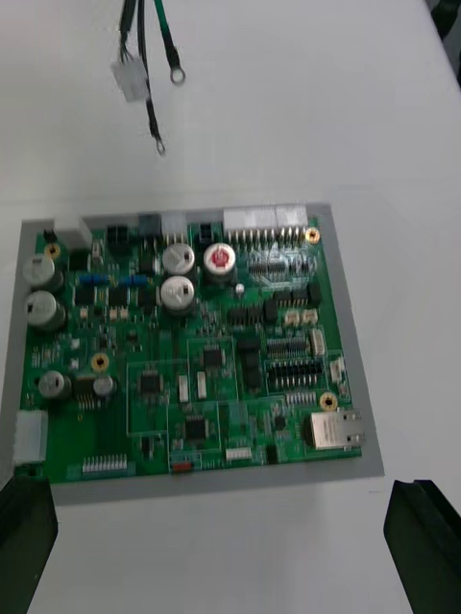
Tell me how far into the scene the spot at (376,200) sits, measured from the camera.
41.1 cm

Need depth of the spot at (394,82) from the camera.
48.0 cm

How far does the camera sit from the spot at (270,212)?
22.2 cm

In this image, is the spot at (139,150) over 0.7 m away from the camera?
no

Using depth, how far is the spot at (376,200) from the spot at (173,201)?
22.2 cm

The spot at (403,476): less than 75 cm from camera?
yes

